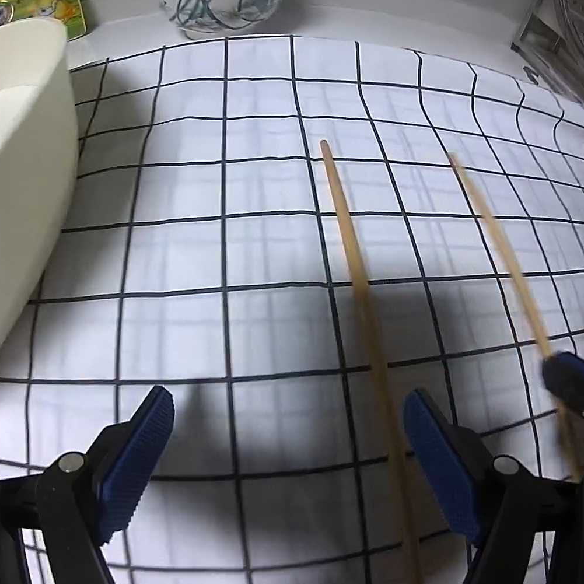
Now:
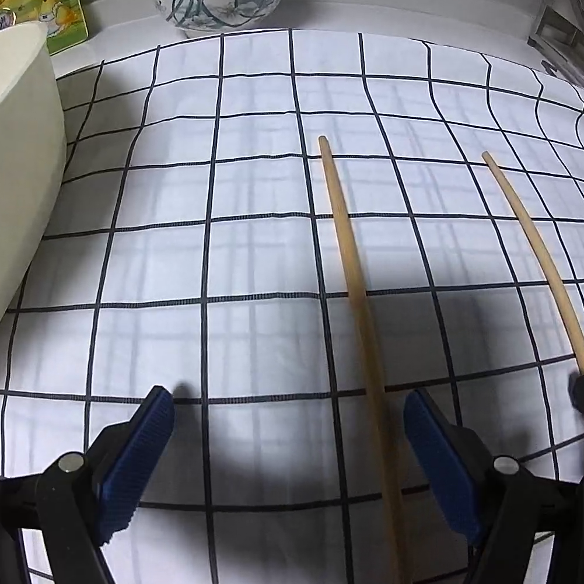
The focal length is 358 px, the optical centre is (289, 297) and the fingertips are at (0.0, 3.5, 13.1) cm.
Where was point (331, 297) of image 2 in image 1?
[337, 286]
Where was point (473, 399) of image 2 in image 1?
[461, 374]
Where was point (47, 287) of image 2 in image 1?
[68, 278]
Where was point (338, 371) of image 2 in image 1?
[346, 350]
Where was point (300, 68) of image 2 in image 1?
[301, 74]
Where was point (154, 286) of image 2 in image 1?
[176, 276]
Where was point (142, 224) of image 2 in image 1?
[159, 219]
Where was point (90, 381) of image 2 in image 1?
[119, 366]
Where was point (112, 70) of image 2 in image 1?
[118, 68]
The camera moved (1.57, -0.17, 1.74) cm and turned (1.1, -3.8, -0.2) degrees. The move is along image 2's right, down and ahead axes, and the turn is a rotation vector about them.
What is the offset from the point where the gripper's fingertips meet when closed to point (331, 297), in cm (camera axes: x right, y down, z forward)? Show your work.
In image 1: (337, 286)
Lens distortion: small
Corrected for the turn = (337, 286) rotated by (-1.1, 3.8, 0.2) degrees = (361, 293)
Parallax in x = 361 − 331 = 30 px
Pixels from centre = 361 − 289 = 72 px
Depth = (focal length × move right − pixels from centre × move ahead) ÷ parallax = (358 × 1.57 − 72 × 1.74) ÷ 30 = (562.06 − 125.28) ÷ 30 = 436.78 ÷ 30 = 14.6 cm
Right of the camera = (x − centre x) × depth ÷ focal length = (331 − 289) × 14.6 ÷ 358 = 1.7 cm
Down from the camera = (y − centre y) × depth ÷ focal length = (297 − 297) × 14.6 ÷ 358 = 0.0 cm
Offset = (right, down, depth) − fingertips = (1.7, 0.0, 14.6) − (0.0, 3.5, 13.1) = (1.7, -3.5, 1.5) cm
Would closing now pinch that exact spot? no
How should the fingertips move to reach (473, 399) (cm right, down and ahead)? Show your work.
In image 1: (461, 374)
Lens distortion: too large to triangulate
Estimated depth ≈ 12.3 cm
Right of the camera ≈ 7.2 cm
Down from the camera ≈ 4.0 cm
Offset = (right, down, depth) − fingertips = (7.2, 4.0, 12.3) − (0.0, 3.5, 13.1) = (7.2, 0.5, -0.8) cm
Would closing now pinch that exact spot? no
